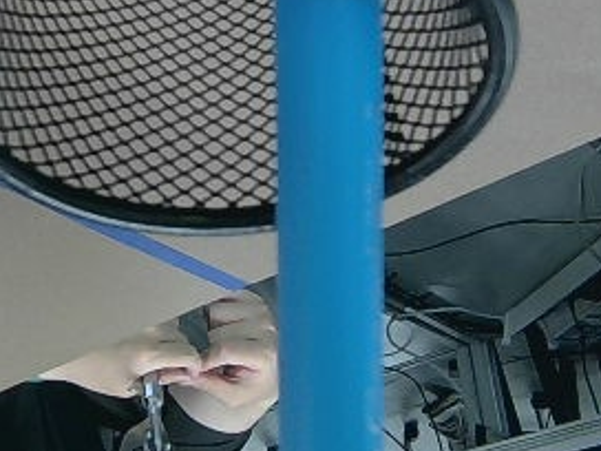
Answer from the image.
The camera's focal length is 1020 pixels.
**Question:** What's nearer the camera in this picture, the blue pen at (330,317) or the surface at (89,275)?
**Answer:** blue pen at (330,317)

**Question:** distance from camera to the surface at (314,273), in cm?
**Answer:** 11.5

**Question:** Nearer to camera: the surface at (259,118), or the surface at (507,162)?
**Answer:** surface at (259,118)

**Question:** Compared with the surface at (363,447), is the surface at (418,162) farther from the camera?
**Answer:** Yes

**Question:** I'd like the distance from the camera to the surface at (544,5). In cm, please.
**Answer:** 29.3

